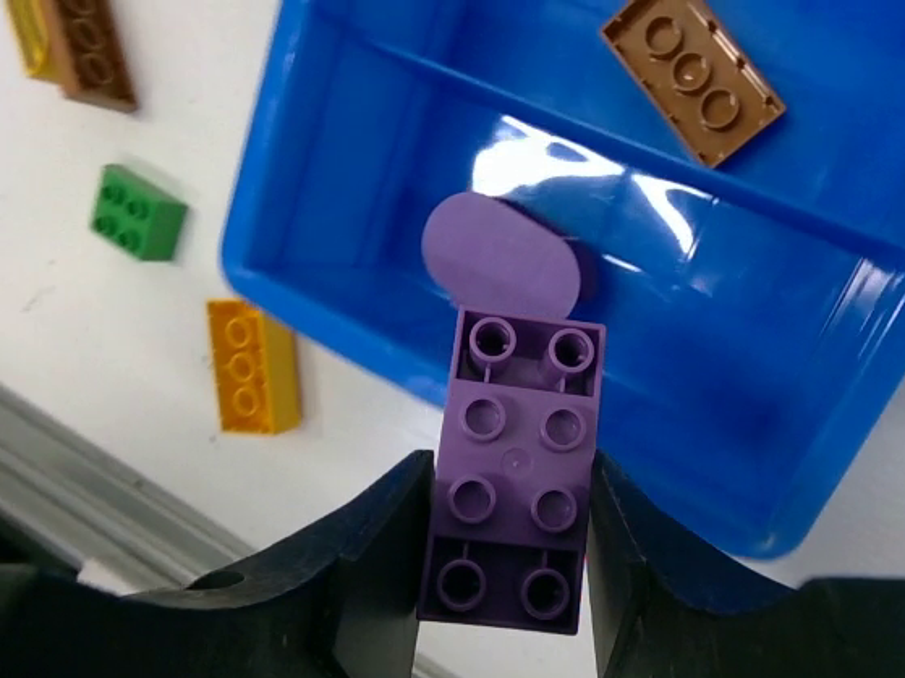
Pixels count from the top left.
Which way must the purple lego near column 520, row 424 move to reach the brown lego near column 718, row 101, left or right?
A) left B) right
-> B) right
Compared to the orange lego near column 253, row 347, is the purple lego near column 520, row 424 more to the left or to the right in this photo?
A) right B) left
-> A) right
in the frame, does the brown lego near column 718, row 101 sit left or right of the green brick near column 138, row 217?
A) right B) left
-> A) right
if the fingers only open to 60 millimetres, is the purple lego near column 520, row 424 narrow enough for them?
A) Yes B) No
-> A) Yes
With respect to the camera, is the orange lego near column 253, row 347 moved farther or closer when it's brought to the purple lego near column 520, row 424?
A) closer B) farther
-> A) closer
